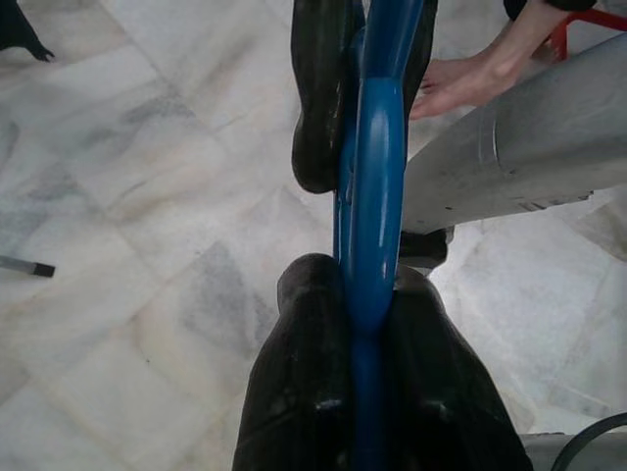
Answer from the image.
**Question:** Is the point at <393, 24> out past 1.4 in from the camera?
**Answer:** Yes.

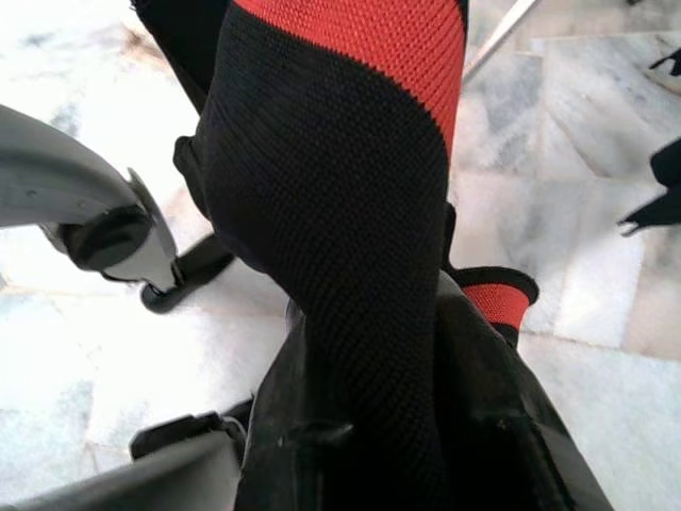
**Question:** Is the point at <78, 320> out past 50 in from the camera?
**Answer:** No.

